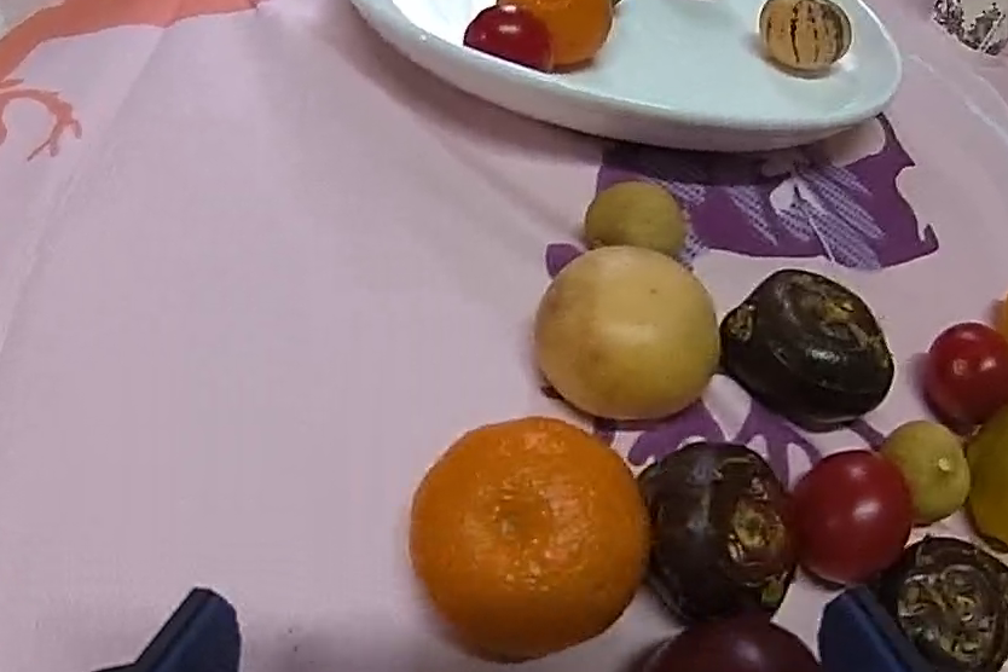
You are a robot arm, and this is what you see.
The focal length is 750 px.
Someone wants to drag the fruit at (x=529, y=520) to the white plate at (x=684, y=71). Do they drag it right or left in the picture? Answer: right
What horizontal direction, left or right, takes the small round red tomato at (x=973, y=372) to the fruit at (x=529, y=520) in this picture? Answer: left
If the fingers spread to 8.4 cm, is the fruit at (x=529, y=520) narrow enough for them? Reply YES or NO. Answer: YES
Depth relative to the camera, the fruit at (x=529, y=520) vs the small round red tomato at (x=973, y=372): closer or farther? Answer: closer
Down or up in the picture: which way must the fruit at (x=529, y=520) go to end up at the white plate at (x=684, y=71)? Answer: up
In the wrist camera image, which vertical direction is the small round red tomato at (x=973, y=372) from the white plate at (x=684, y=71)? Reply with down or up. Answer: down
